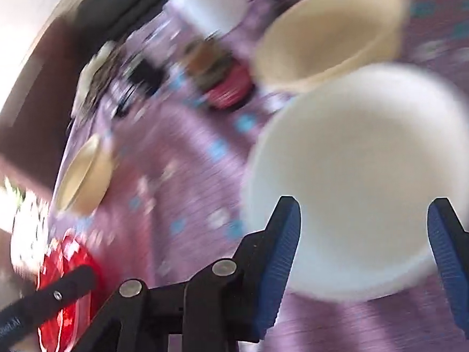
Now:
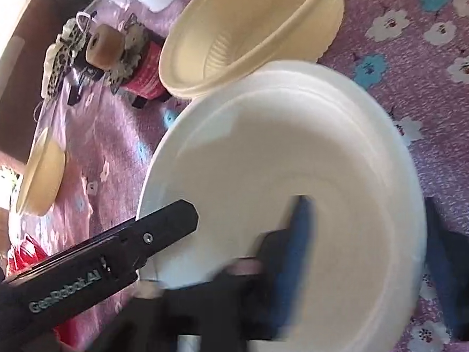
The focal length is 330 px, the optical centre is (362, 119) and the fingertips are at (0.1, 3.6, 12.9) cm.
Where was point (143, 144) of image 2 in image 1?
[219, 144]
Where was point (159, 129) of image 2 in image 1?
[235, 131]
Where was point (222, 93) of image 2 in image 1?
[329, 87]
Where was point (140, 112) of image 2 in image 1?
[214, 117]
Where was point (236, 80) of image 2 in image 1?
[336, 79]
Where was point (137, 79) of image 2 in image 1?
[220, 87]
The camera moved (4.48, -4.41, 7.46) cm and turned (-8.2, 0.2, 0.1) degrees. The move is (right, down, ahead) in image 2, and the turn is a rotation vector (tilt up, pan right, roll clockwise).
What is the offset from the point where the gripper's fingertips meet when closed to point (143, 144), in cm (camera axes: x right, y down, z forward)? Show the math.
Match in image 1: (219, 144)
Lens distortion: too large to triangulate
Depth by eye ~ 25.4 cm
Right of the camera ~ -20.1 cm
Down from the camera ~ 2.3 cm
From the fingertips = (right, down, depth) - fingertips = (-20.1, 2.3, 25.4) - (0.1, 3.6, 12.9) = (-20.2, -1.3, 12.5) cm
Would closing now pinch that exact spot? no
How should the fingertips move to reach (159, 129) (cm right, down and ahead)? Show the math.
Match in image 1: (235, 131)
Lens distortion: too large to triangulate
Depth by eye ~ 25.1 cm
Right of the camera ~ -17.8 cm
Down from the camera ~ 0.9 cm
From the fingertips = (right, down, depth) - fingertips = (-17.8, 0.9, 25.1) - (0.1, 3.6, 12.9) = (-17.9, -2.7, 12.2) cm
Would closing now pinch that exact spot? no
